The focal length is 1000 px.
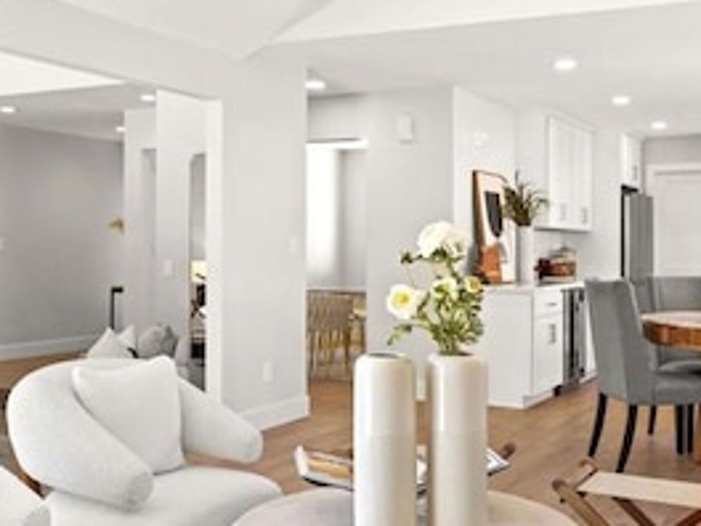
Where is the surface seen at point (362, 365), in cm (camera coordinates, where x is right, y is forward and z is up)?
(3, 232, -24)

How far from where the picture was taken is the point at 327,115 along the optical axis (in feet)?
25.6

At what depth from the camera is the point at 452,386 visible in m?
2.27

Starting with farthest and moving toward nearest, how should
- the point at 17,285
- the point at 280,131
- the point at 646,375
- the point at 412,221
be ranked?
the point at 17,285, the point at 412,221, the point at 280,131, the point at 646,375

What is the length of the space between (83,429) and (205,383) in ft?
9.51

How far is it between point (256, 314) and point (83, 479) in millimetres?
2955

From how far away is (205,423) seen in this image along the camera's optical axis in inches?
144

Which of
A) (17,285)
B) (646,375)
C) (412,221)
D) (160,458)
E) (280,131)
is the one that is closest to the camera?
(160,458)

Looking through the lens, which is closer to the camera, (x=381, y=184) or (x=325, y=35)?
(x=325, y=35)

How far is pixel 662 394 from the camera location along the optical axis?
16.4ft

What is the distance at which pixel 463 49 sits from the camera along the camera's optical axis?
5824 millimetres

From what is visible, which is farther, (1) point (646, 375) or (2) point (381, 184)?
(2) point (381, 184)

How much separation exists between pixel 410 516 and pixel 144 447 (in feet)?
4.82

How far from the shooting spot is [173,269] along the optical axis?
810cm

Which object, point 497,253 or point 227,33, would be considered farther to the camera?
point 497,253

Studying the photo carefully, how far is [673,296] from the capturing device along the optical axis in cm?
653

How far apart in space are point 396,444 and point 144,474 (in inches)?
44.4

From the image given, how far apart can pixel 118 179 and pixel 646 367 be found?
7.24 meters

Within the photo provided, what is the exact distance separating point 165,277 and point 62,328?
263cm

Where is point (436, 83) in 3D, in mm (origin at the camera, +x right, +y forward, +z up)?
(615, 7064, 1272)

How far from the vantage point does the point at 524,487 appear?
15.6 feet

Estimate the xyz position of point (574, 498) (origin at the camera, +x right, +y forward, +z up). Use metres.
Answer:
(0.65, 2.90, -0.68)

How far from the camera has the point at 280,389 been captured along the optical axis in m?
6.30
